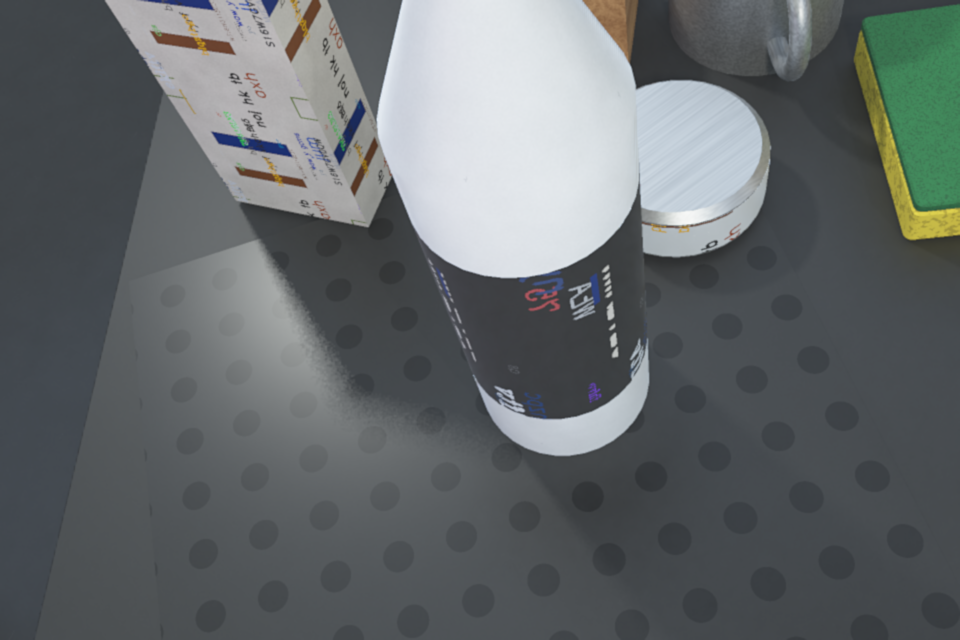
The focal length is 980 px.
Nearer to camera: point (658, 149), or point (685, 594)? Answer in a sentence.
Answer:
Point (685, 594) is closer to the camera.
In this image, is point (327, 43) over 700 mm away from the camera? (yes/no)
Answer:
No
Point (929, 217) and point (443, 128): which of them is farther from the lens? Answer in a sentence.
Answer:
I think point (929, 217).
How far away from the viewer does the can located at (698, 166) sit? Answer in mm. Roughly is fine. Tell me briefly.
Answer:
Approximately 446 mm.
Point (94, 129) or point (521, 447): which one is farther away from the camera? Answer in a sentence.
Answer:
Point (94, 129) is the farther one.
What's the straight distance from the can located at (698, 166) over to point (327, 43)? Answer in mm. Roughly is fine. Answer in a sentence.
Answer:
The distance is about 174 mm.
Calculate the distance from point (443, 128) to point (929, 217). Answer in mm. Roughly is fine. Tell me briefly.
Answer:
Best guess: 273 mm.
